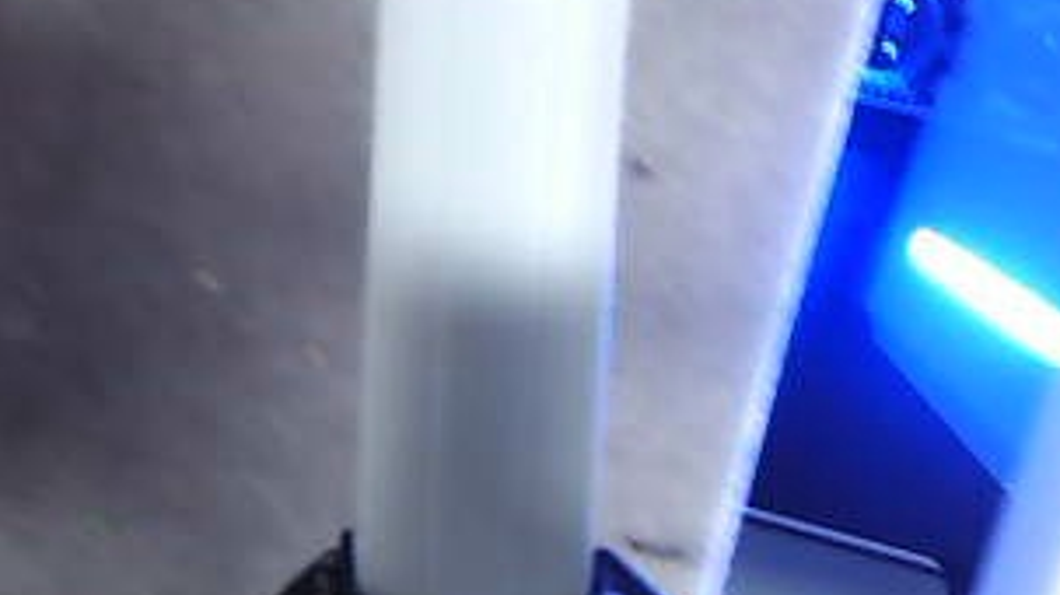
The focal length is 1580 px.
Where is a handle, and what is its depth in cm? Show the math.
Pixel: (491, 145)
Edge pixels: (369, 276), (610, 287)
Size in the image = sqrt((610 - 369)^2 + (287 - 276)^2) = 241 px
Physical size: about 1.7 cm
Depth = focal length * physical size / size in the image = 1580 * 1.7 / 241 = 11.1 cm
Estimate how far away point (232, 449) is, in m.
0.194
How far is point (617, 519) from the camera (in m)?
0.198
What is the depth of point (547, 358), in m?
0.111
